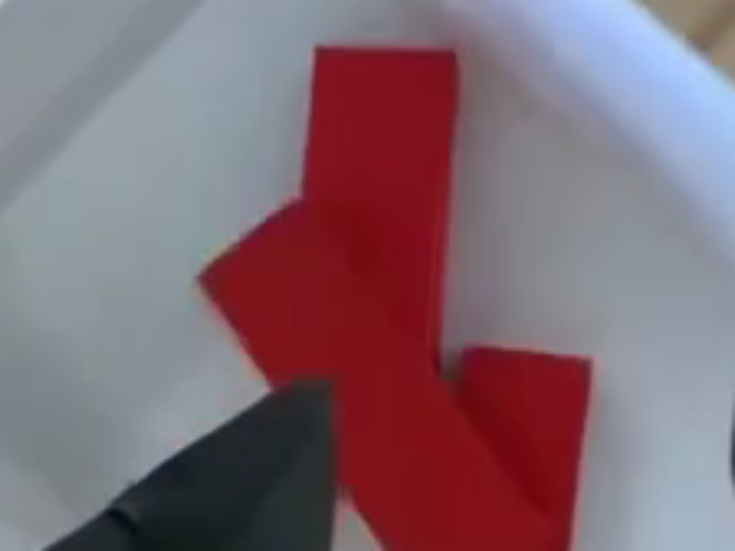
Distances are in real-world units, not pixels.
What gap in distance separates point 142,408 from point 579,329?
9.4 centimetres

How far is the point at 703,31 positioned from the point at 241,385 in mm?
126

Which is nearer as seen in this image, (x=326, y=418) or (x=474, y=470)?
(x=326, y=418)

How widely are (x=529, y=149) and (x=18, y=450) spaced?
0.413 ft

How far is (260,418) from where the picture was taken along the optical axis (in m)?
0.093

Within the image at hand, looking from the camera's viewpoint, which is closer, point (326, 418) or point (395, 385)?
point (326, 418)

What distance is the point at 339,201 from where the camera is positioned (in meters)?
0.215

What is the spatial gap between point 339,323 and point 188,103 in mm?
71

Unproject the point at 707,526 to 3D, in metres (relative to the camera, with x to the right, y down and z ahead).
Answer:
(0.068, 0.050, 0.210)

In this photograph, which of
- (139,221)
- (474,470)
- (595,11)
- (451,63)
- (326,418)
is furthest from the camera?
(139,221)

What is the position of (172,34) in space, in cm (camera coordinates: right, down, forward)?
(-4.3, -5.4, 24.0)

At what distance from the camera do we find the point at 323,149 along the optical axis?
0.713 ft

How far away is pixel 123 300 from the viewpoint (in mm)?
235

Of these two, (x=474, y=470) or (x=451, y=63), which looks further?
(x=451, y=63)

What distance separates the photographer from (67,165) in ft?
0.789

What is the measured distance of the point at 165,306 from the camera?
233mm

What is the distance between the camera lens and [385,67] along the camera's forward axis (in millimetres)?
217

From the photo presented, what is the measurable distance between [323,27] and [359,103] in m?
0.028

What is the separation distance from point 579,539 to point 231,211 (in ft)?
0.330

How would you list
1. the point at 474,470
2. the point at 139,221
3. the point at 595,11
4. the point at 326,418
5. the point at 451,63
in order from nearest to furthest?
the point at 326,418 < the point at 595,11 < the point at 474,470 < the point at 451,63 < the point at 139,221

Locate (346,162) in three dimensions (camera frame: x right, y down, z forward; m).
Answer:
(-0.004, -0.023, 0.216)

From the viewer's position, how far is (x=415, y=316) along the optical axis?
0.687 feet

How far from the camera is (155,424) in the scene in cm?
23.1
